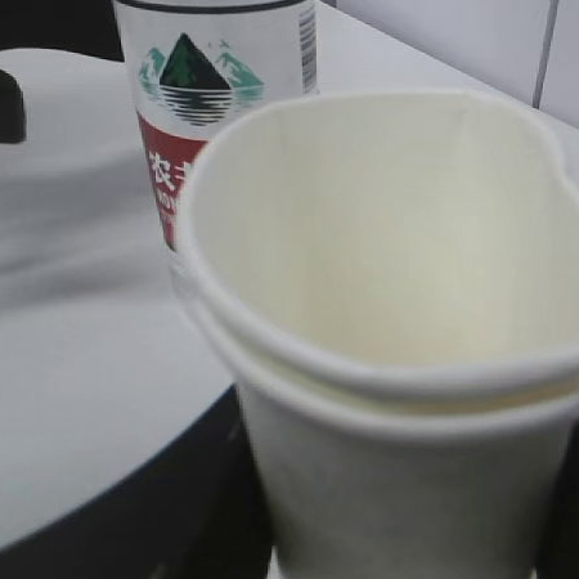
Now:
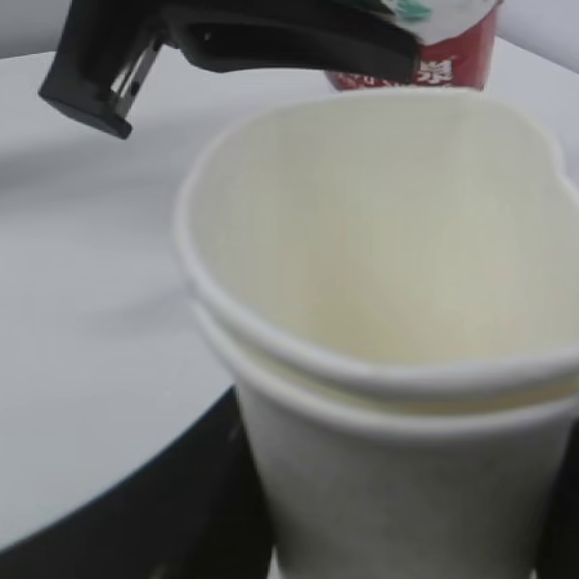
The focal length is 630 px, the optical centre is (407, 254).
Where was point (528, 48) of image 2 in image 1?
[402, 39]
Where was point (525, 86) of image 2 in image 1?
[396, 75]
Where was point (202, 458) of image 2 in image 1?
on the gripper
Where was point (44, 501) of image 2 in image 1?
out of view
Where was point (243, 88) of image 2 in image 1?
[109, 71]
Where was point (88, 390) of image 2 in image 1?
out of view
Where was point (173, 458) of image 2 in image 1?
on the gripper
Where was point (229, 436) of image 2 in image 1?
on the gripper
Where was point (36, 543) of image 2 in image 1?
on the gripper
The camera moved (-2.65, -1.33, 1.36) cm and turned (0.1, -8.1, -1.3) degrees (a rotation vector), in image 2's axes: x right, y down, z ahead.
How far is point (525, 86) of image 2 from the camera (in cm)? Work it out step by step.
Match in image 1: (396, 75)
Lens distortion: small
Corrected for the turn = (396, 75) rotated by (-0.1, 8.1, 1.3) degrees = (490, 76)
Shift in x = 490 - 525 = -35 px
Pixels from centre = 490 - 407 = 83 px
Depth = (focal length × move right - pixels from centre × move ahead) / shift = (630 × (-2.65) - 83 × 1.36) / (-35) = (-1669.5 - 112.88) / (-35) = -1782.38 / (-35) = 50.9 cm
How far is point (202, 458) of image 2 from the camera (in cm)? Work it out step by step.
Match in image 1: it moves with the camera, so can't triangulate
Depth by eye ≈ 8.1 cm
